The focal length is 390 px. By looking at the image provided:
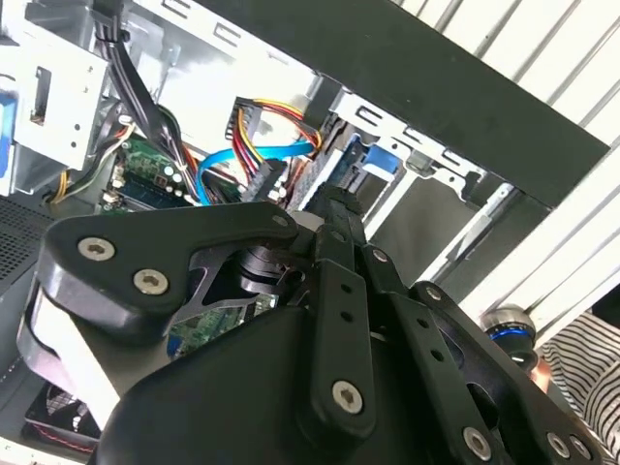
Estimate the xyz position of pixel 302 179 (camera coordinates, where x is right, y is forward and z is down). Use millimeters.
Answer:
(-4, 267, -35)

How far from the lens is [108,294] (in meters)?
0.065

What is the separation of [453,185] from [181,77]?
249mm

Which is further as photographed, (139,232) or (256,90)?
(256,90)

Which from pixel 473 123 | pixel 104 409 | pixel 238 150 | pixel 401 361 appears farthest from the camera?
pixel 238 150

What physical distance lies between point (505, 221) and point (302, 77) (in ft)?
0.398

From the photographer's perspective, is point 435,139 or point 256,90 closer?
point 435,139

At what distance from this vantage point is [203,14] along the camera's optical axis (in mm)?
152

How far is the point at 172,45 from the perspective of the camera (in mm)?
260

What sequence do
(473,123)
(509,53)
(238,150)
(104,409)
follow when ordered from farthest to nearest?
(509,53), (238,150), (473,123), (104,409)

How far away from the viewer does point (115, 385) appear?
0.061 m

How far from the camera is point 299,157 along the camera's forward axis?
0.286 metres

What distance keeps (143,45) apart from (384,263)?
9.20 inches

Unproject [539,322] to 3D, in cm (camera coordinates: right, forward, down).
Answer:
(27.9, 46.1, 11.1)

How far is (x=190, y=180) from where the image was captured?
0.298 metres

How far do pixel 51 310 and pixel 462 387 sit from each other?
80 millimetres

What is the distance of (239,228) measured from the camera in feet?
0.331

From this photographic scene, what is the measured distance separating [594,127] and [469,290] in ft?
0.790

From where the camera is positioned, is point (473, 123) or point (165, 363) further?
point (473, 123)

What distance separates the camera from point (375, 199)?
21.2 centimetres

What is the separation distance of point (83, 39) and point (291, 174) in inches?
6.08

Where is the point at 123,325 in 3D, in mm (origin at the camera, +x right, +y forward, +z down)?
(-32, 66, 16)

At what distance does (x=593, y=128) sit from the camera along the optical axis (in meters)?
0.339
